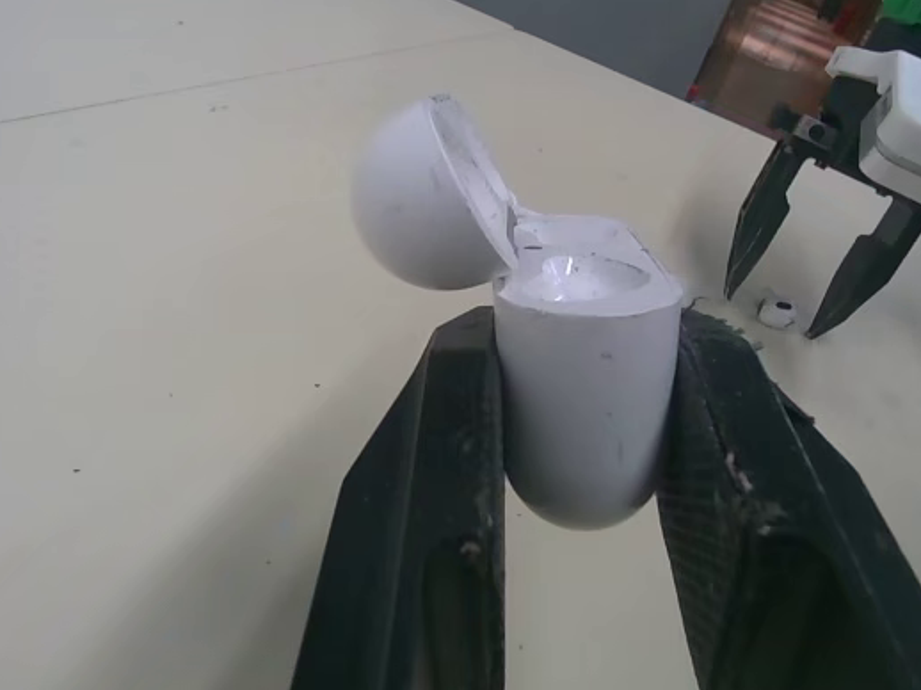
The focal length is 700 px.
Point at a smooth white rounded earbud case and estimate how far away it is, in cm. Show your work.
Location: (562, 381)
Edges: (423, 102), (655, 483)
Size in pixels = √((655 - 423)² + (483 - 102)²) = 446 px
True size ≈ 4.9 cm
Distance from the camera = focal length · true size / size in pixels = 700 · 4.9 / 446 = 7.7 cm
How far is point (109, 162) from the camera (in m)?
0.249
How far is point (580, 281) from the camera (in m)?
0.076
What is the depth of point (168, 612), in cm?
13.3
